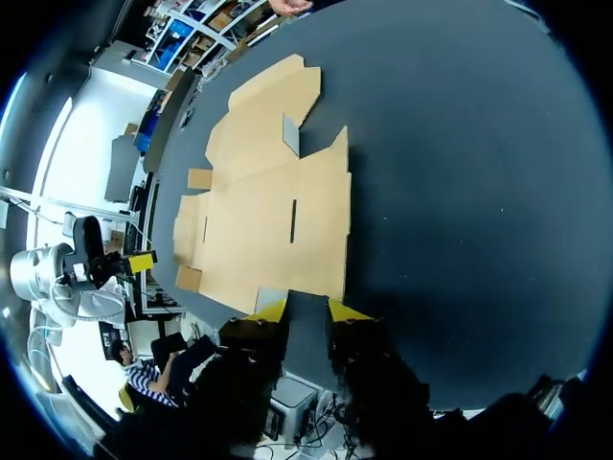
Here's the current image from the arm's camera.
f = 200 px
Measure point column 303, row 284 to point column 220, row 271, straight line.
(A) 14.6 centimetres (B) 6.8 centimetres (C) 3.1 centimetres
(A) 14.6 centimetres
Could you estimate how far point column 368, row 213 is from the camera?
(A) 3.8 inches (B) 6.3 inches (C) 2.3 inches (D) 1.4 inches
(B) 6.3 inches
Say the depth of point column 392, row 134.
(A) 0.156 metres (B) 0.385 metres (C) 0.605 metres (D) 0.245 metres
(A) 0.156 metres
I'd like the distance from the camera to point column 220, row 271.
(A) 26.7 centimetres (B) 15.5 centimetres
(A) 26.7 centimetres
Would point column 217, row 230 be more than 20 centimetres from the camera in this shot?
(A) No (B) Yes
(B) Yes
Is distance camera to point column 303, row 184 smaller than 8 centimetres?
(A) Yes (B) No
(B) No
